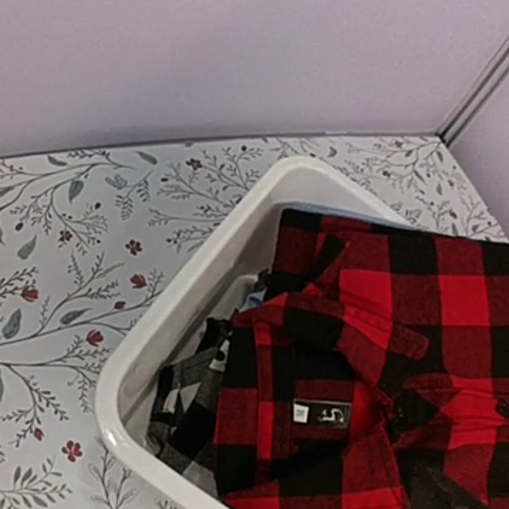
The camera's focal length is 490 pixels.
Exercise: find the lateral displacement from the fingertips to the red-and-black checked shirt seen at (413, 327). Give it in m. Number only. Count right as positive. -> 0.142
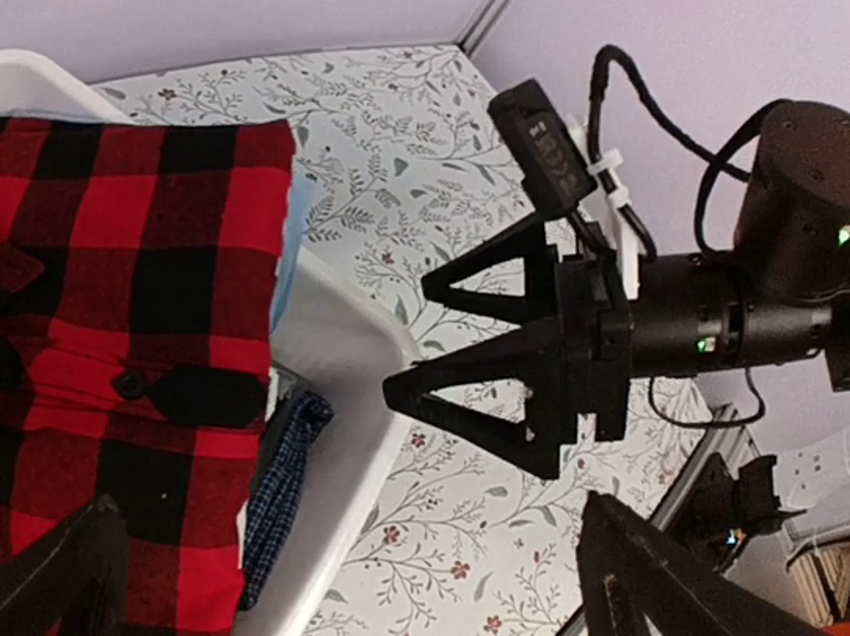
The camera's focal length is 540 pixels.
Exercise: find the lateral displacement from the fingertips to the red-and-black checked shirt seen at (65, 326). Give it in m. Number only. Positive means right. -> -0.124
